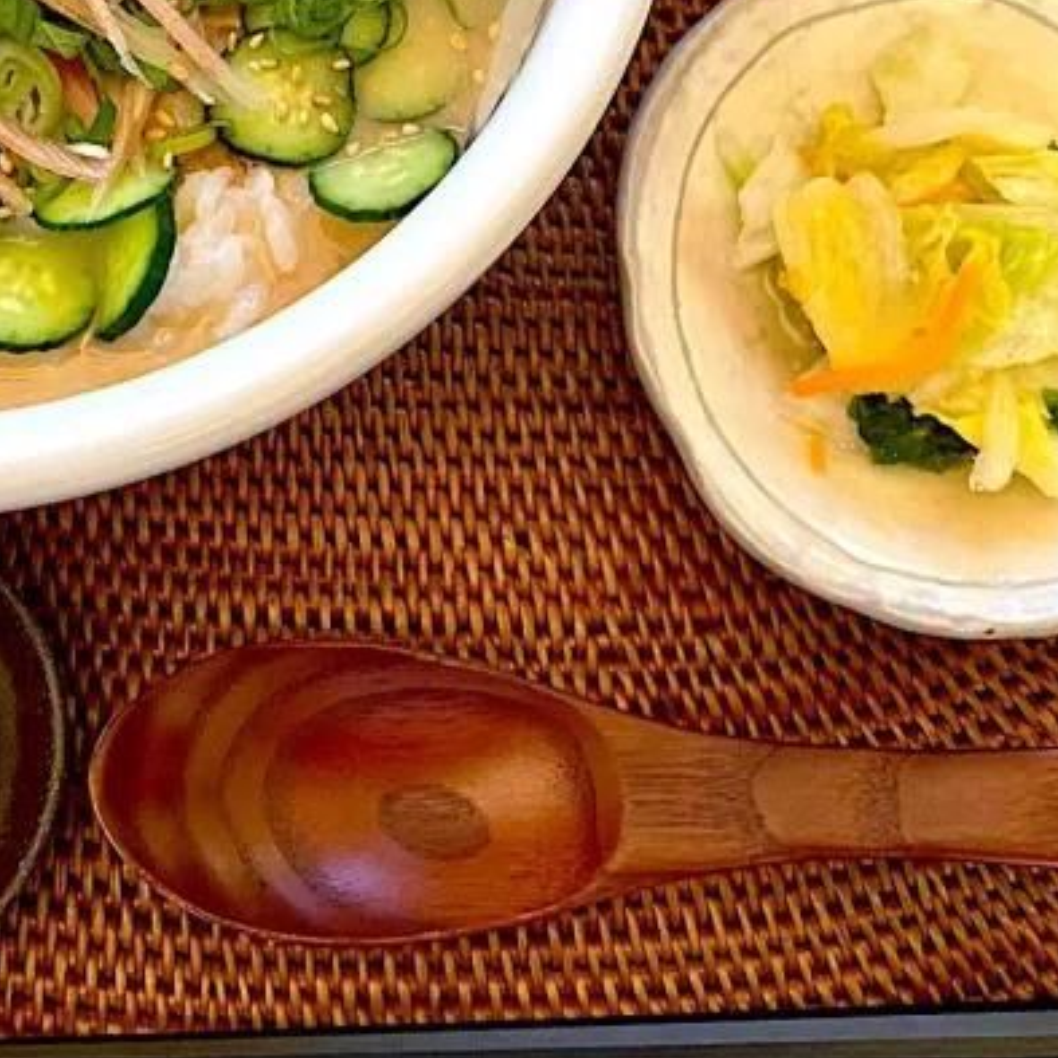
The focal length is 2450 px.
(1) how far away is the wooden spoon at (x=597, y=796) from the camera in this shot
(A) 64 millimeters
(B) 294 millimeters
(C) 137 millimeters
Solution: (B)
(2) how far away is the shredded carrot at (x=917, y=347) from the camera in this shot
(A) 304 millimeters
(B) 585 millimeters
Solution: (A)
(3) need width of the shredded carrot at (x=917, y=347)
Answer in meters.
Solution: 0.005 meters.
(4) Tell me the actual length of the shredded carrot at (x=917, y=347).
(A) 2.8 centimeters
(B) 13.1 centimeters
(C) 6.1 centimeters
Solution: (A)
